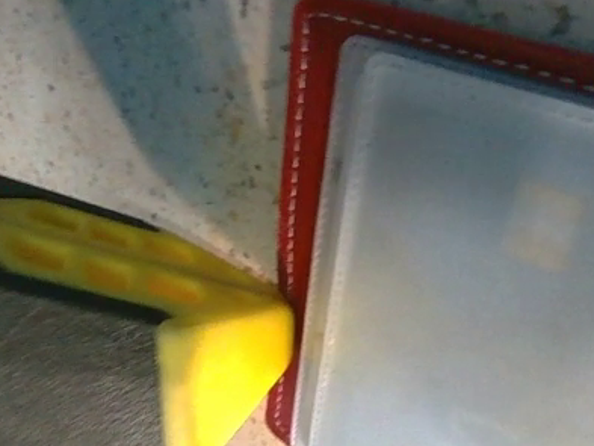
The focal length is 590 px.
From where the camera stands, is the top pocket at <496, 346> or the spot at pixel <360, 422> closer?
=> the top pocket at <496, 346>
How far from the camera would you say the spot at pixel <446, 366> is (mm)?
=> 94mm
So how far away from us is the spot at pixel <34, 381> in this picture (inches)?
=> 3.4in
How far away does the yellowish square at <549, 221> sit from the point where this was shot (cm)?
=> 7.5cm
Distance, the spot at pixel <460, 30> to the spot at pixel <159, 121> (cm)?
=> 8.1cm
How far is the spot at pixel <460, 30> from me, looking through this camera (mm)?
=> 86mm
